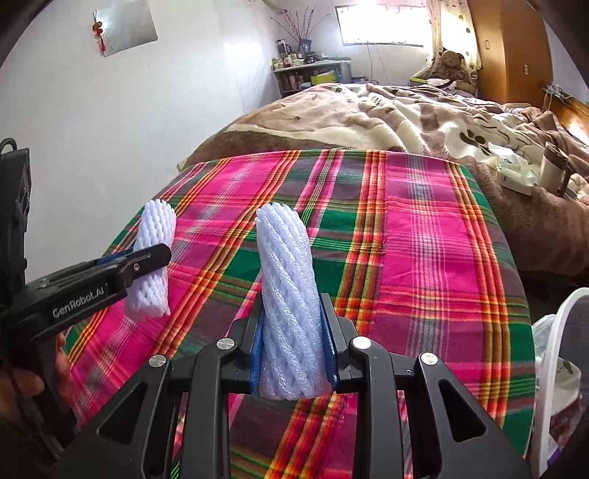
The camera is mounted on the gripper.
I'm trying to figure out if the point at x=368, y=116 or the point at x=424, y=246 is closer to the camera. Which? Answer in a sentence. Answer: The point at x=424, y=246 is the nearer one.
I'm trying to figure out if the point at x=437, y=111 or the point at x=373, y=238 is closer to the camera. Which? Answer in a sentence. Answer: The point at x=373, y=238 is the nearer one.
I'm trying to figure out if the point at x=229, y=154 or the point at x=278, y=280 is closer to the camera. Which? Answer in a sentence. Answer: The point at x=278, y=280 is the nearer one.
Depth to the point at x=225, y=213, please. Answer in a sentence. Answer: I'd say 11.4in.
